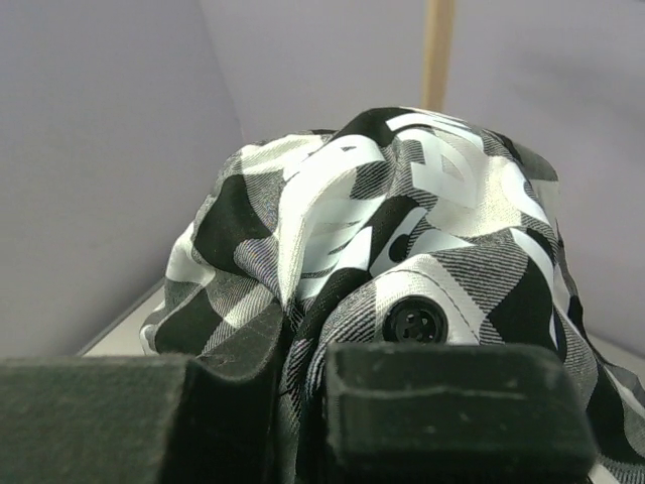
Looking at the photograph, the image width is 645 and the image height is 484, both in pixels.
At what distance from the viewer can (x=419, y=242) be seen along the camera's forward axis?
10.1 cm

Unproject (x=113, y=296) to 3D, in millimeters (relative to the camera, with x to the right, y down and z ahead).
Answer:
(-438, 117, 794)

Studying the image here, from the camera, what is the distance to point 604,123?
0.44m

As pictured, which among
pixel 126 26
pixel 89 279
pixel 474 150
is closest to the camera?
pixel 474 150

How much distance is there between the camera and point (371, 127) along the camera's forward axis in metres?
0.13

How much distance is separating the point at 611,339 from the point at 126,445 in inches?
31.37

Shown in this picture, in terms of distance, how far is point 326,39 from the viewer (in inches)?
23.27

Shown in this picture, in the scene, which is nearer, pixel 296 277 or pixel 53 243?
pixel 296 277

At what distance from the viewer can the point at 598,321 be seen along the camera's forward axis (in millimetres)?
637

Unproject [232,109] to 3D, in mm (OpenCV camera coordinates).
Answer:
(-211, -280, 853)

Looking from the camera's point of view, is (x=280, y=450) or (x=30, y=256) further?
(x=30, y=256)

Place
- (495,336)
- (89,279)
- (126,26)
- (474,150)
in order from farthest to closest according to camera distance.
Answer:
(89,279) > (126,26) > (474,150) > (495,336)

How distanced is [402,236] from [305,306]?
0.03 meters

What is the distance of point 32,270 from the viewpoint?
2.123ft

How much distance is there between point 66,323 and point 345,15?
28.30 inches

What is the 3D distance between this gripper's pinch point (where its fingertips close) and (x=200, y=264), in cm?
4.9

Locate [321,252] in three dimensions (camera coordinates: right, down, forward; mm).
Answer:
(-2, 4, 106)

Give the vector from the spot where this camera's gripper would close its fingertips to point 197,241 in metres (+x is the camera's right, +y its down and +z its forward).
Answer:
(-0.048, -0.016, 0.003)

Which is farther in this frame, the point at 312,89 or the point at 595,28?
the point at 312,89

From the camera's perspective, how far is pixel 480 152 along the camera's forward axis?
0.12 m

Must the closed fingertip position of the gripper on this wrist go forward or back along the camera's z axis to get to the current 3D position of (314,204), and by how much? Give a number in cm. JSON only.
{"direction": "back", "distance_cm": 4.4}

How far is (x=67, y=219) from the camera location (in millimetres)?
660

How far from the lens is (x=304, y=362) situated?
3.00 inches

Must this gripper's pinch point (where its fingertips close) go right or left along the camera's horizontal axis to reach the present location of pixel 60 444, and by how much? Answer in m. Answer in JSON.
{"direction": "left", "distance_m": 0.017}

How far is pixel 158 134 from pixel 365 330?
2.503ft

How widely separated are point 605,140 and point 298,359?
0.51 metres

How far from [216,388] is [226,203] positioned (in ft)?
0.38
